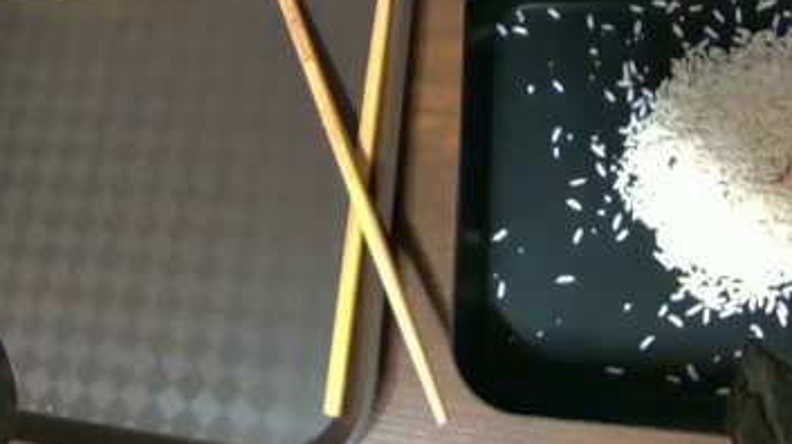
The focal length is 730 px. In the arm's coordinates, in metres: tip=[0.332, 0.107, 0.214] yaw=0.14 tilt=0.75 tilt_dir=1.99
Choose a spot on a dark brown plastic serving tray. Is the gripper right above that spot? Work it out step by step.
Dark brown plastic serving tray: pixel (550, 337)
Spot straight below the gripper: (494, 370)
Gap right in the picture: about 0.023 m
Gap up in the picture: about 0.013 m
Picture right, in the arm's axes = (cos(yaw), sin(yaw)) = (cos(0.14), sin(0.14)) = (0.990, 0.140)
Picture up, in the arm's axes = (-sin(yaw), cos(yaw)) = (-0.140, 0.990)
Move = gap right * picture right + gap up * picture up = 0.023 * (0.990, 0.140) + 0.013 * (-0.140, 0.990) = (0.021, 0.016) m
New position = tip + move = (0.332, 0.107) + (0.021, 0.016) = (0.353, 0.123) m
Distance to move = sqrt(0.021^2 + 0.016^2) = 0.026 m
Lined up (within 0.02 m)? 0.026 >= 0.02, so no
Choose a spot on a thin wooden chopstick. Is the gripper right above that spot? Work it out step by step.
Thin wooden chopstick: pixel (339, 142)
Spot straight below the gripper: (494, 370)
Gap right in the picture: about -0.065 m
Gap up in the picture: about 0.098 m
Picture right, in the arm's axes = (cos(yaw), sin(yaw)) = (cos(0.14), sin(0.14)) = (0.990, 0.140)
Picture up, in the arm's axes = (-sin(yaw), cos(yaw)) = (-0.140, 0.990)
Move = gap right * picture right + gap up * picture up = -0.065 * (0.990, 0.140) + 0.098 * (-0.140, 0.990) = (-0.078, 0.088) m
New position = tip + move = (0.332, 0.107) + (-0.078, 0.088) = (0.254, 0.195) m
Distance to move = sqrt((-0.078)^2 + 0.088^2) = 0.118 m
Lined up (within 0.02 m)? 0.118 >= 0.02, so no
